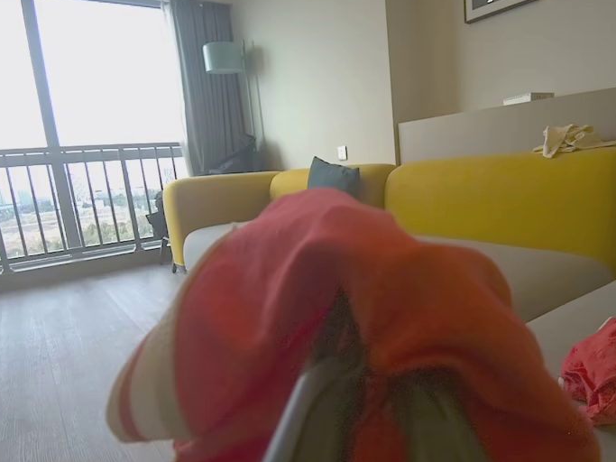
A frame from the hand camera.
Of the spot at (333, 120) and the spot at (403, 72), which sits deeper in the scene? Answer in JSON.
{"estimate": "spot at (333, 120)"}
Give an estimate of the distance between the spot at (333, 120) and the spot at (7, 106). (Unit: metres) Answer in JSON.
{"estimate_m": 2.18}
Compare the depth of the spot at (129, 87) and the spot at (536, 299); which is closer to the camera? Answer in JSON.
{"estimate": "spot at (536, 299)"}
What's the depth of the spot at (367, 77) in this frame in metres? Answer in JSON.
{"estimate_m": 2.52}
Compute the depth of the spot at (7, 106) in camera coordinates. (Unit: metres) Answer in JSON.
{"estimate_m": 3.29}
Tell me how far it is between the spot at (129, 87) and the spot at (367, 77). (Unit: metres) Answer in JSON.
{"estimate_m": 1.98}
What is the distance between the spot at (403, 72) and the spot at (536, 299), measured point to point in metres? Answer in JSON.
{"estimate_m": 1.77}
